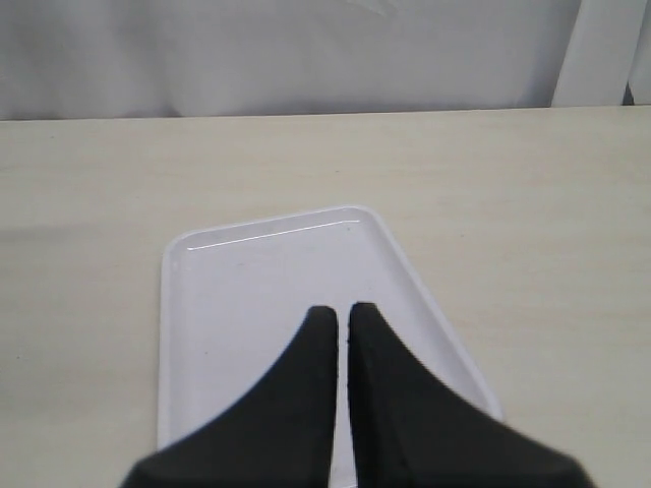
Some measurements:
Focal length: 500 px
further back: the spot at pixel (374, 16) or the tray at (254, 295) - the spot at pixel (374, 16)
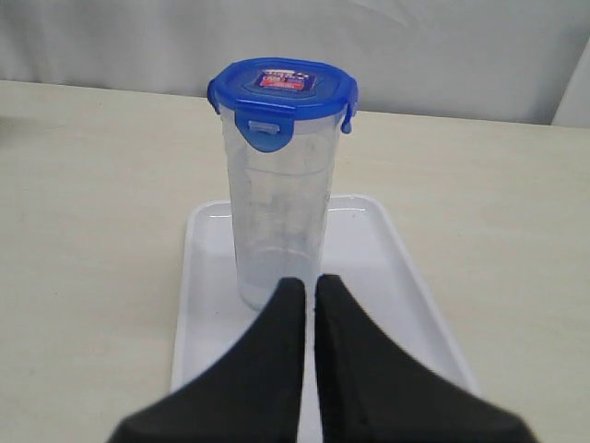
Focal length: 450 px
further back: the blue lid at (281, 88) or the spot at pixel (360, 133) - the spot at pixel (360, 133)
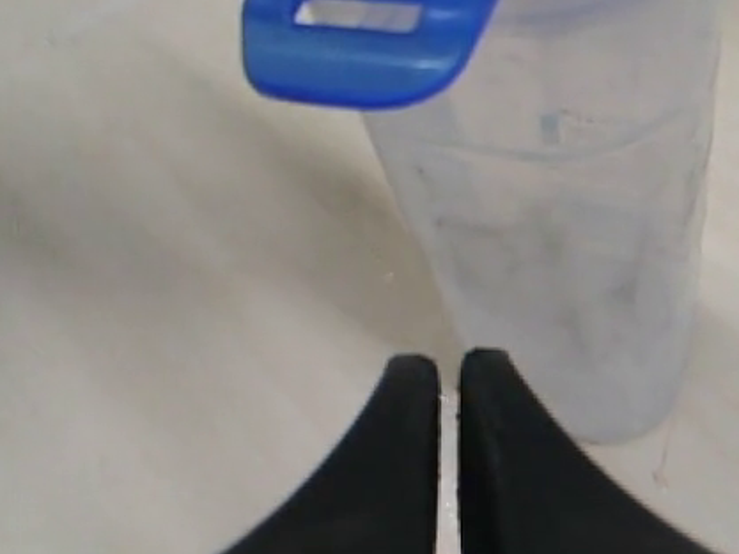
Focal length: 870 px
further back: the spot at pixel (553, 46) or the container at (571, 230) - the container at (571, 230)
